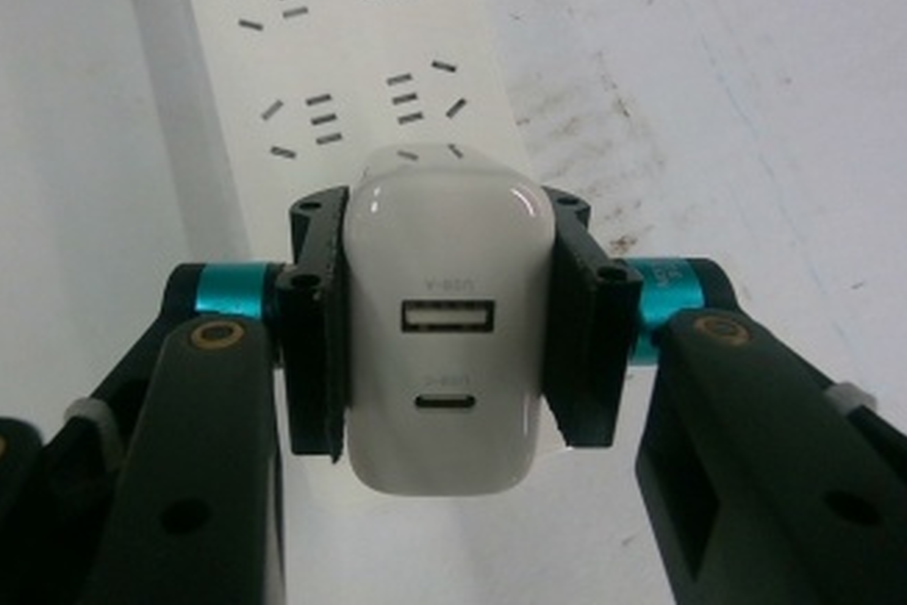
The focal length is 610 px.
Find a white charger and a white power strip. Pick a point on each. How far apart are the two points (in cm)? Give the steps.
White charger: pixel (447, 217), depth ≈ 9.4 cm
White power strip: pixel (348, 37), depth ≈ 18.5 cm
Difference in the image plane ≈ 6.7 cm
Depth difference = 18.5 - 9.4 = 9.1 cm
Straight-line distance = √(difference in the image plane² + depth difference²) = √(6.7² + 9.1²) = 11.3 cm
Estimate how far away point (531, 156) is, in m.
0.21
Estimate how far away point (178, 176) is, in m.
0.21
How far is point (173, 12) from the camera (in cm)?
21.8
